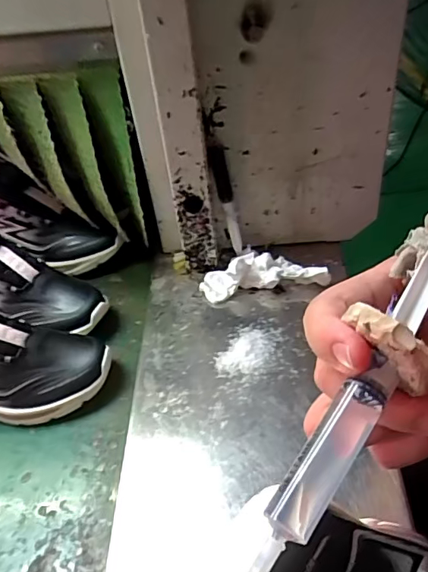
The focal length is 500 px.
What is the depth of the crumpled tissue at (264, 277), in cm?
58.3
